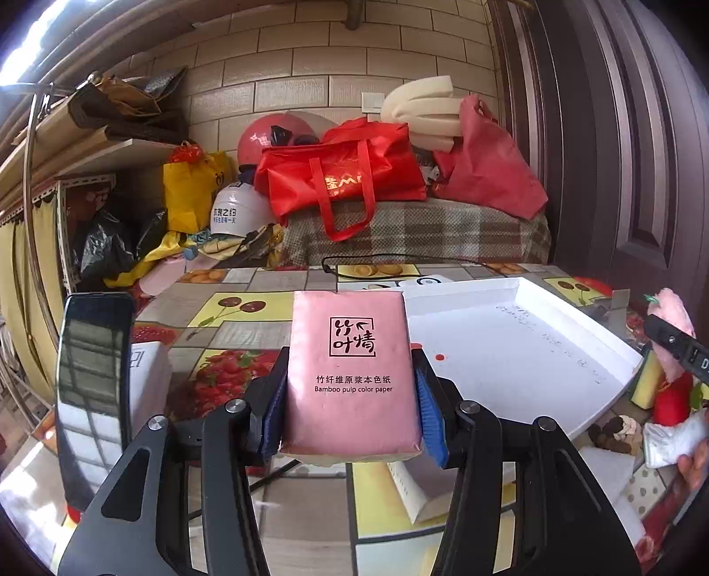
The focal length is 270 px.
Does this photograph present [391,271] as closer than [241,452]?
No

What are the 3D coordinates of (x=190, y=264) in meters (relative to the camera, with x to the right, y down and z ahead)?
(-0.424, -0.069, 0.632)

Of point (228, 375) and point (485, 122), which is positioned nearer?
point (228, 375)

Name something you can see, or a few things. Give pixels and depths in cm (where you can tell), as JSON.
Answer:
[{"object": "red soft toy", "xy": [669, 403]}, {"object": "phone", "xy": [93, 381]}, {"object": "plush", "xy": [674, 310]}, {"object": "yellow sponge", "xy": [645, 377]}, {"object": "white tray", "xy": [523, 355], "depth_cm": 25.6}, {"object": "pink tissue pack", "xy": [350, 372], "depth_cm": 9.4}]

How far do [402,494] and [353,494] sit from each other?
0.102 ft

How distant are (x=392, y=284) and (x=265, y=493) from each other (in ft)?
1.247

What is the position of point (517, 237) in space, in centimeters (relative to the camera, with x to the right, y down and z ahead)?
(42.5, -13.5, 60.0)

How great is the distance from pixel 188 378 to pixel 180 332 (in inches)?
4.09

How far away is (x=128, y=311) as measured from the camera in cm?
13.4

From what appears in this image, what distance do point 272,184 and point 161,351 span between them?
1.588 ft

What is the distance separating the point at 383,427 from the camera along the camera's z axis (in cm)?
8.4

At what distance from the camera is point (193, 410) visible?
0.192 metres

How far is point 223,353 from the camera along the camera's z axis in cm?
27.3

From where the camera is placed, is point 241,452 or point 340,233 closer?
point 241,452

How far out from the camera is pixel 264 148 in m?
0.581

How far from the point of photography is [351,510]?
4.95 inches

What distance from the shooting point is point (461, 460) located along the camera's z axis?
0.062 metres

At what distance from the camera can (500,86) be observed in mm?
751
